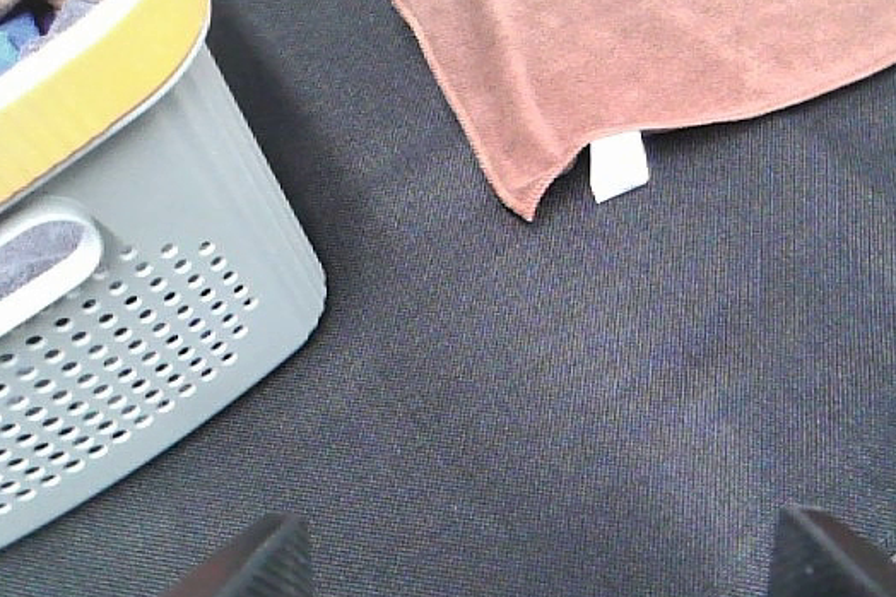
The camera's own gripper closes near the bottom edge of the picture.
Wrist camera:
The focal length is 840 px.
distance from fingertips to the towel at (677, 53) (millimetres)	391
